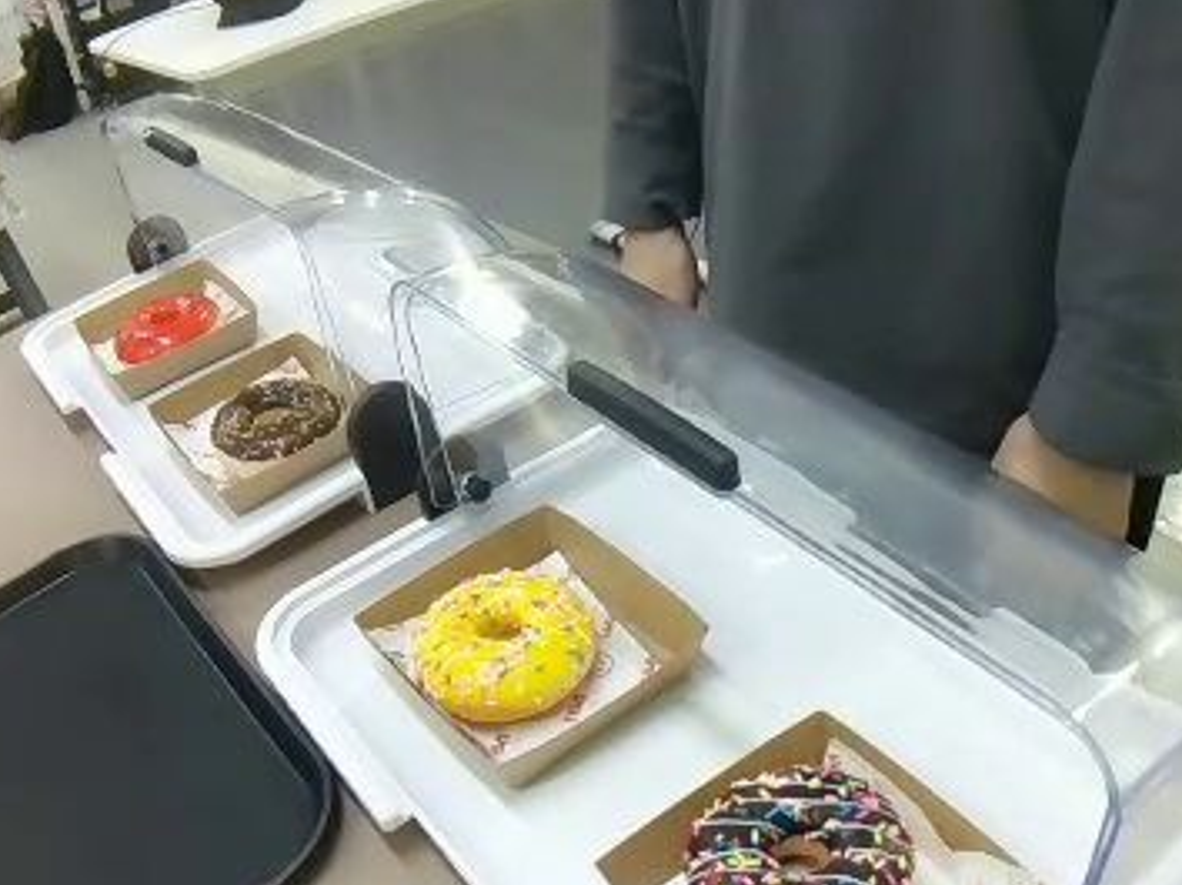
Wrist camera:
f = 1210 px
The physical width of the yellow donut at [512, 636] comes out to 0.085 m.
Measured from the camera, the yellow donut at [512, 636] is 0.602 m away.
